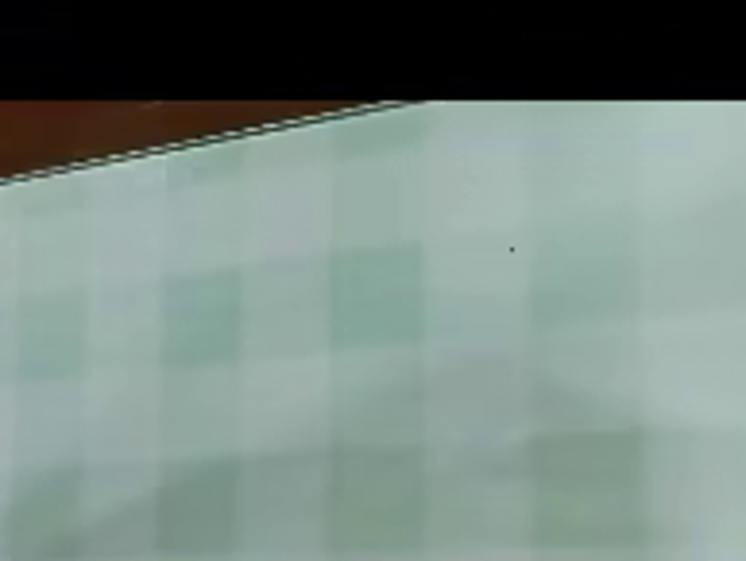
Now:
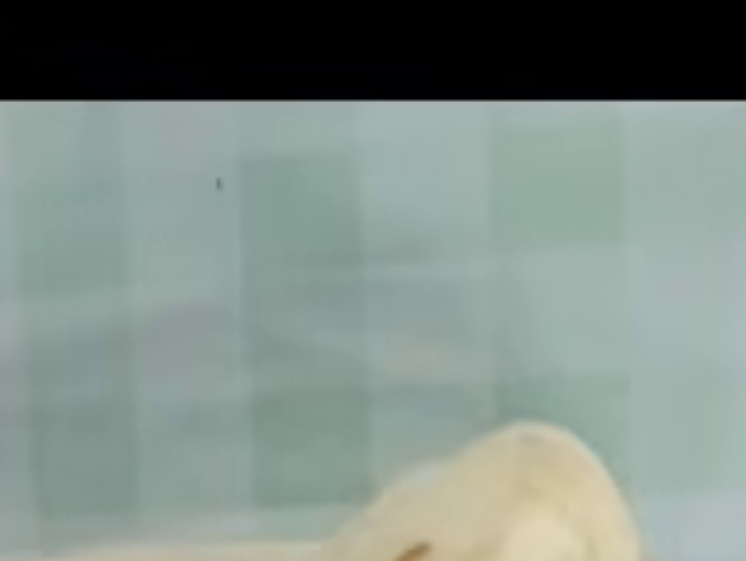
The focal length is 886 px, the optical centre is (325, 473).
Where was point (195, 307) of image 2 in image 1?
[482, 348]
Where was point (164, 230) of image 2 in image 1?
[458, 282]
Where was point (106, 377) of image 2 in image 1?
[398, 408]
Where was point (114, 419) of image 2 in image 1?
[402, 445]
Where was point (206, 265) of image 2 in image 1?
[495, 311]
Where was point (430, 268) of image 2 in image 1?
[710, 312]
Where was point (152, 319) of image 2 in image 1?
[443, 358]
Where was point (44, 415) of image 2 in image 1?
[341, 441]
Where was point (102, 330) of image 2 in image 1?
[397, 368]
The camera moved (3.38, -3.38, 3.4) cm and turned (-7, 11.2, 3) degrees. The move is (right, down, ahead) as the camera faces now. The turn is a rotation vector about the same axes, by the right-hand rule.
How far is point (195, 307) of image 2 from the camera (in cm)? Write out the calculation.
Same point in image 1: (482, 348)
Lens distortion: small
Corrected for the turn = (482, 348) rotated by (7, -11.2, -3) degrees = (299, 234)
Parallax in x = 299 - 195 = 104 px
Pixels from centre = 299 - 325 = -26 px
Depth = (focal length × move right - pixels from centre × move ahead) / parallax = (886 × 3.38 - (-26) × 3.4) / 104 = (2994.68 - (-88.4)) / 104 = 3083.08 / 104 = 29.6 cm
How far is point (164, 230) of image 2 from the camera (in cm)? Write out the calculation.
Same point in image 1: (458, 282)
Lens distortion: small
Corrected for the turn = (458, 282) rotated by (7, -11.2, -3) degrees = (272, 165)
Parallax in x = 272 - 164 = 108 px
Pixels from centre = 272 - 325 = -53 px
Depth = (focal length × move right - pixels from centre × move ahead) / parallax = (886 × 3.38 - (-53) × 3.4) / 108 = (2994.68 - (-180.2)) / 108 = 3174.88 / 108 = 29.4 cm
